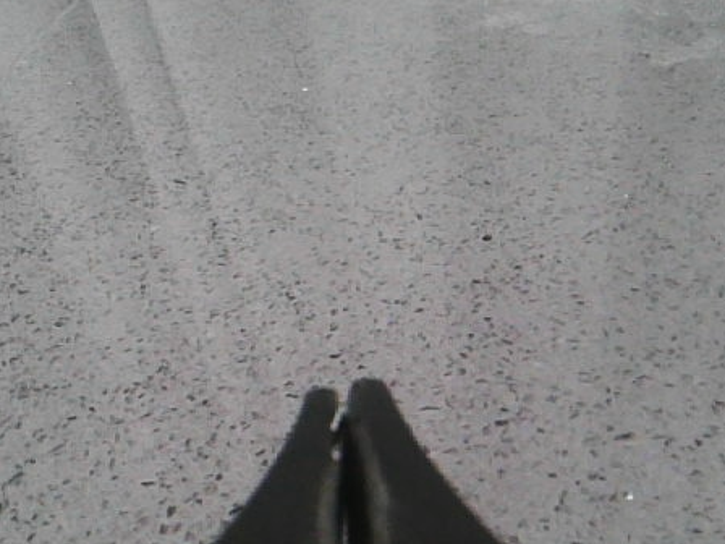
I want to know how far the spot at (285, 397) is from the camera. [mm]
Answer: The spot at (285, 397) has a depth from the camera of 212 millimetres.
What's the length of the vector from the spot at (285, 397) to the spot at (110, 373), in mm?
Answer: The 3D distance between the spot at (285, 397) and the spot at (110, 373) comes to 52 millimetres.
Camera-to-spot at (72, 85) range, in mm?
Answer: The distance between the lens and the spot at (72, 85) is 410 millimetres.
